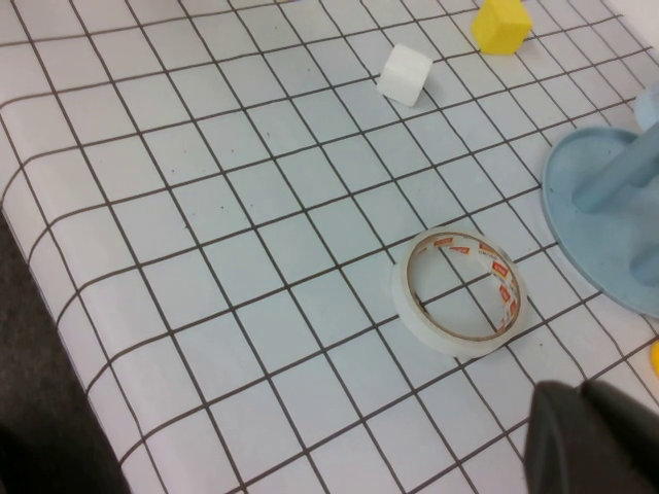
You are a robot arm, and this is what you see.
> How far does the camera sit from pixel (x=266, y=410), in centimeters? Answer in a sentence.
It's about 36.8 cm away.
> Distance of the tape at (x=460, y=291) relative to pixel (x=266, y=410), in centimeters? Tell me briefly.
Close to 16.6 cm.
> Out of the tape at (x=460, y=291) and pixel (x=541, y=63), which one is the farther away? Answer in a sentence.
Pixel (x=541, y=63) is deeper.
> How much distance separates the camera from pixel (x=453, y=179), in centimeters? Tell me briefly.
Close to 49.6 cm.
